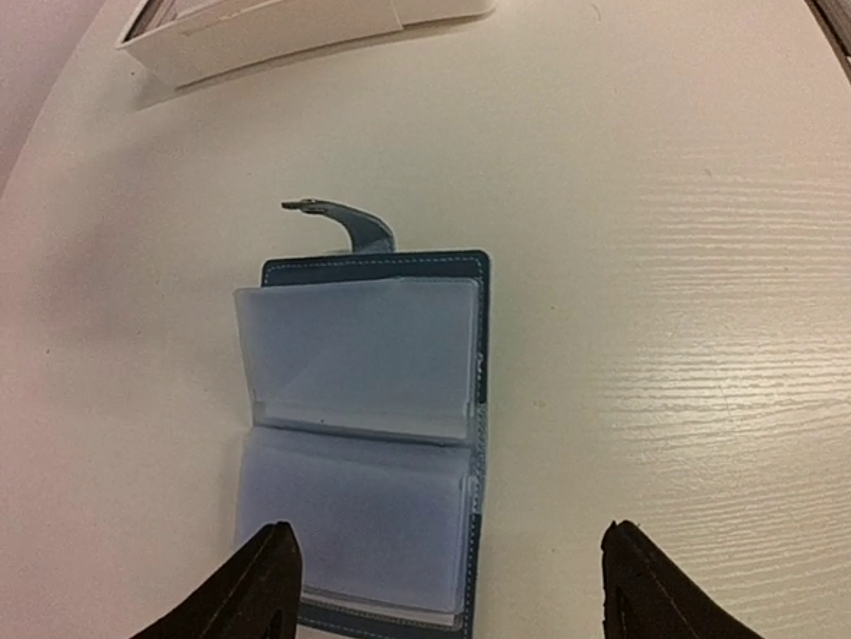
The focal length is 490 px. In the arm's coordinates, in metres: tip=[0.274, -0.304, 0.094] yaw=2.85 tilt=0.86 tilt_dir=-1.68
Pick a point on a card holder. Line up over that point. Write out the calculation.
Card holder: at (364, 343)
Spot straight below the gripper: (497, 528)
Gap right in the picture ≈ -0.048 m
Gap up in the picture ≈ 0.071 m
Picture right, in the arm's axes = (cos(yaw), sin(yaw)) = (cos(2.85), sin(2.85)) = (-0.958, 0.287)
Picture up, in the arm's axes = (-sin(yaw), cos(yaw)) = (-0.287, -0.958)
Move = gap right * picture right + gap up * picture up = -0.048 * (-0.958, 0.287) + 0.071 * (-0.287, -0.958) = (0.026, -0.082) m
Goal = tip + move = (0.274, -0.304) + (0.026, -0.082) = (0.300, -0.386) m
Distance to move = sqrt(0.026^2 + (-0.082)^2) = 0.086 m
Already lined up (within 0.02 m)? 0.086 >= 0.02, so no
